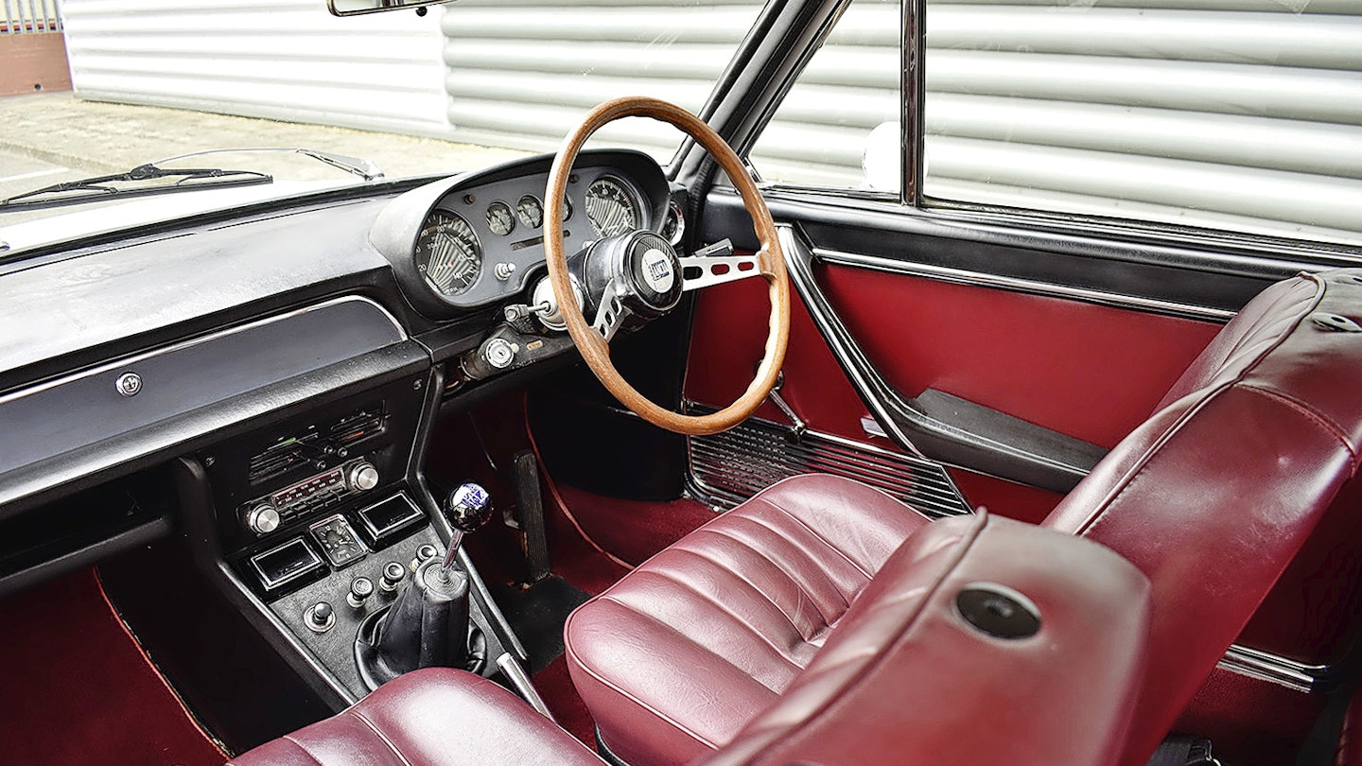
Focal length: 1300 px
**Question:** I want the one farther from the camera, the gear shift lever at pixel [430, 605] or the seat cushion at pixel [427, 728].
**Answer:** The gear shift lever.

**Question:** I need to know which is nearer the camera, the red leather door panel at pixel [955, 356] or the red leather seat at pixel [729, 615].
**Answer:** The red leather seat.

